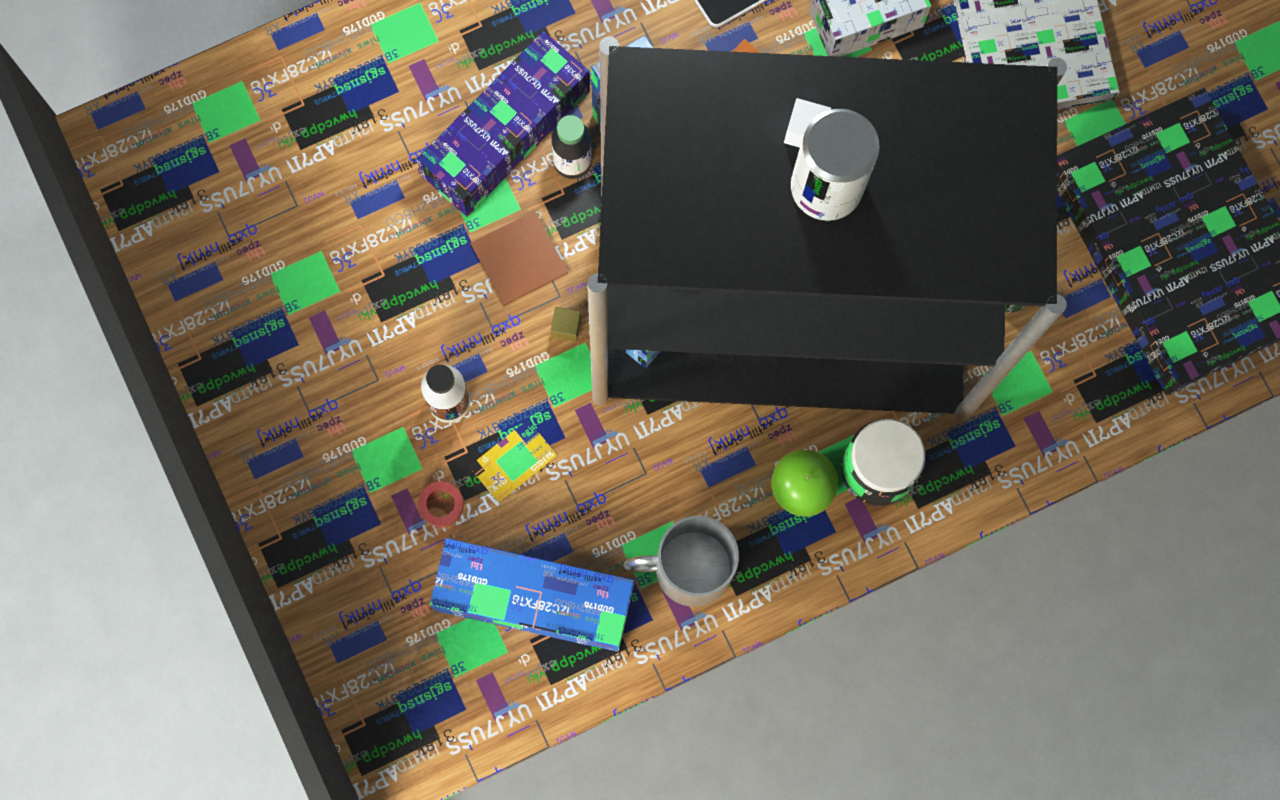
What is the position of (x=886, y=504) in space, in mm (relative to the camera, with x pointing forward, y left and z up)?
(2320, -279, -118)

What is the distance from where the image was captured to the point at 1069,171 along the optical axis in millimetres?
2358

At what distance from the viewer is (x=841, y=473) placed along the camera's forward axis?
2.331 meters

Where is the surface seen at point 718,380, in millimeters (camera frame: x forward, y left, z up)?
(2348, -90, 22)

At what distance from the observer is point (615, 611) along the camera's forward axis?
87.86 inches

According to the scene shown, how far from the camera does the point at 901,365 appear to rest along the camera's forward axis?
92.68 inches

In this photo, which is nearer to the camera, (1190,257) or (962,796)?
(1190,257)

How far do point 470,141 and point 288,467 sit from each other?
0.425m

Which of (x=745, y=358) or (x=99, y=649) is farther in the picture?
(x=99, y=649)

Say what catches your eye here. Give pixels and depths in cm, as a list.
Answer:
- bottle (571, 147): 231.2 cm
- can (834, 164): 174.8 cm

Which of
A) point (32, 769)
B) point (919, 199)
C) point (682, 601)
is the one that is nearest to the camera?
point (919, 199)

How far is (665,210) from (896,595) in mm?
1217

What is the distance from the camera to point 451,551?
2.242m

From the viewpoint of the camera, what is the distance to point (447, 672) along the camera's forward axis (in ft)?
7.503

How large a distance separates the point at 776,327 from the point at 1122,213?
50.0 cm

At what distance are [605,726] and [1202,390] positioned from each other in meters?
0.997

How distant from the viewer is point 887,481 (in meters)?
2.240

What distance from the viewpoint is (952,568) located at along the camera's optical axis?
2.950 metres
